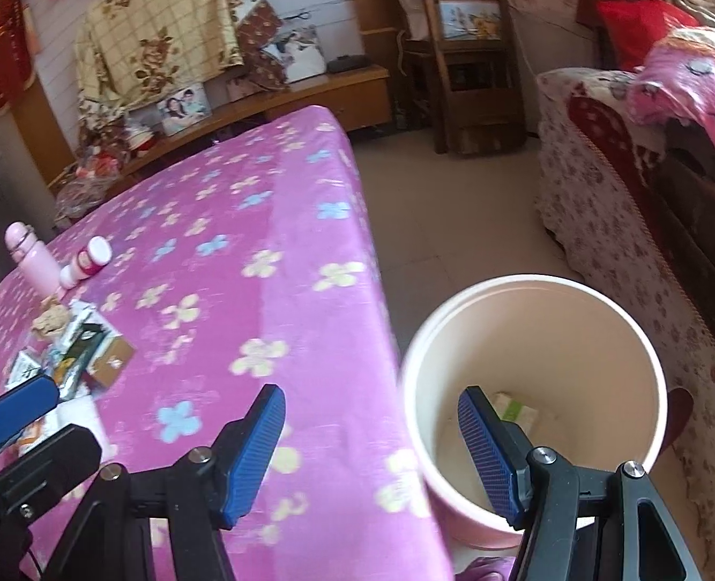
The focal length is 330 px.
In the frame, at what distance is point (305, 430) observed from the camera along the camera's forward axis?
0.184 m

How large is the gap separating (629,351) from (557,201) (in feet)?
1.987

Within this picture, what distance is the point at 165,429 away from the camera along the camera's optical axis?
0.659ft

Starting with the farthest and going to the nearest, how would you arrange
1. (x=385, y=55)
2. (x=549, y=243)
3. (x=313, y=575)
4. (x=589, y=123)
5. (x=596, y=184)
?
1. (x=385, y=55)
2. (x=549, y=243)
3. (x=596, y=184)
4. (x=589, y=123)
5. (x=313, y=575)

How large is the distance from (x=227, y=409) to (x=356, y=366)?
0.310 ft

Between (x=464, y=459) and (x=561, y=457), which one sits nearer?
(x=561, y=457)

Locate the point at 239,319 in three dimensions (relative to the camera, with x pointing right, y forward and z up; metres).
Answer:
(-0.098, 0.262, -0.023)

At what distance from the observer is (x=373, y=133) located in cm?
158.6

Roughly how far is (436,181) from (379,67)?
0.630m

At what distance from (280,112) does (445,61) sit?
72.0 cm

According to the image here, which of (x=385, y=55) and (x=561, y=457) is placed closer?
(x=561, y=457)

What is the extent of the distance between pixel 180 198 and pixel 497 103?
122.3 cm

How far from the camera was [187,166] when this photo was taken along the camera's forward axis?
2.111 feet

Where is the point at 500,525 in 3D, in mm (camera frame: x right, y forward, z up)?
(103, 178, -171)

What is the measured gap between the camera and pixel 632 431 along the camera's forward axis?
22.2 centimetres

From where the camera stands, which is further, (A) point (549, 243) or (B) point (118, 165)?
(B) point (118, 165)

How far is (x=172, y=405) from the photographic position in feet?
0.703

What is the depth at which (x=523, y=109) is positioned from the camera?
111.9 centimetres

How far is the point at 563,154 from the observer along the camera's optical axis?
2.030 ft

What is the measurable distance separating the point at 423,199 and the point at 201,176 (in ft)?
2.562

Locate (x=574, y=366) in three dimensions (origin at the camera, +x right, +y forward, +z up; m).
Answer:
(0.277, 0.348, -0.096)

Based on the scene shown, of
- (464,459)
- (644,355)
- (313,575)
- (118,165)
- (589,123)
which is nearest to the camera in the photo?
(313,575)

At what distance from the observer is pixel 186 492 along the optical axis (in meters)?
0.058
